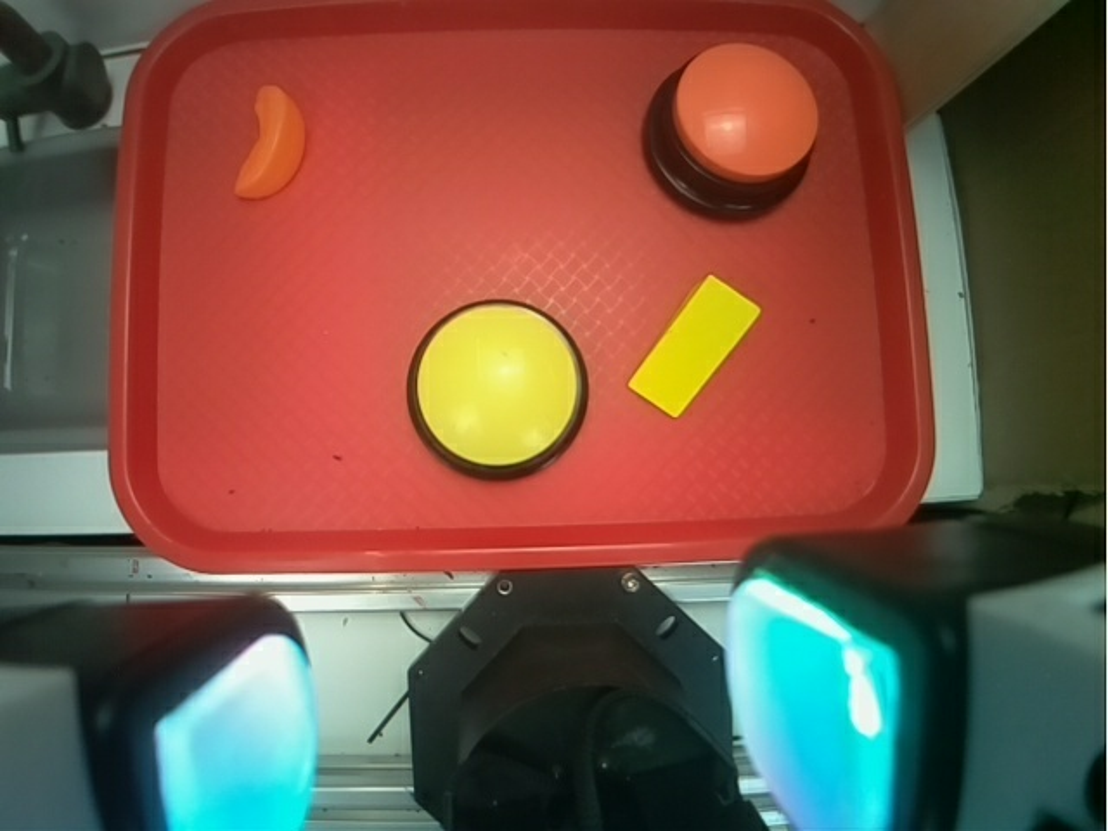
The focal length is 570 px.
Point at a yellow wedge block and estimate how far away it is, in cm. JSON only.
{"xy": [696, 345], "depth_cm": 30.9}
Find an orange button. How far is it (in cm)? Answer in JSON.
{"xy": [745, 109], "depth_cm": 28.1}
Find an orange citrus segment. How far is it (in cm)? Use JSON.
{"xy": [272, 144], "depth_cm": 31.0}
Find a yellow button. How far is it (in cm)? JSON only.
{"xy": [497, 386], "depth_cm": 27.6}
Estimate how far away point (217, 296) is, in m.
0.32
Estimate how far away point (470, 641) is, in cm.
28.0
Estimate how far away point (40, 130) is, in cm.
33.5
